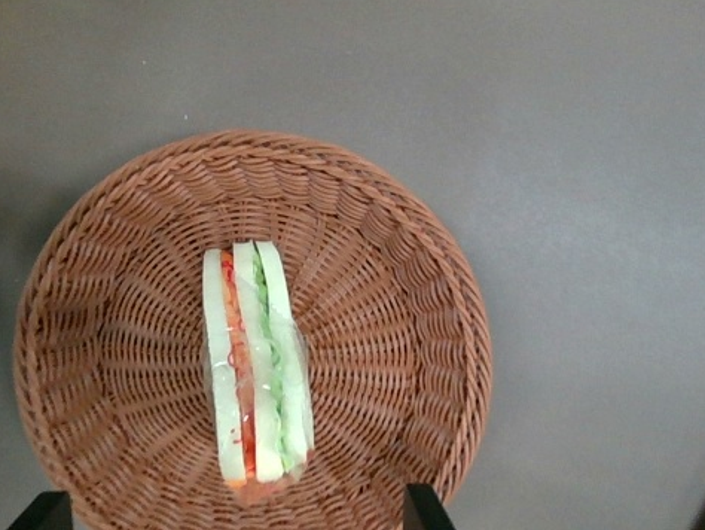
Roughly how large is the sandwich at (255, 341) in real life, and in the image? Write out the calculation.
Actual span ≈ 14.7 cm
Edge pixels: (246, 243), (271, 494)
Apparent span = √((271 - 246)² + (494 - 243)²) = 252 px
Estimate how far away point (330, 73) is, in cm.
37.7
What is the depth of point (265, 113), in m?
0.381
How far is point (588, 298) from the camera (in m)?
0.400
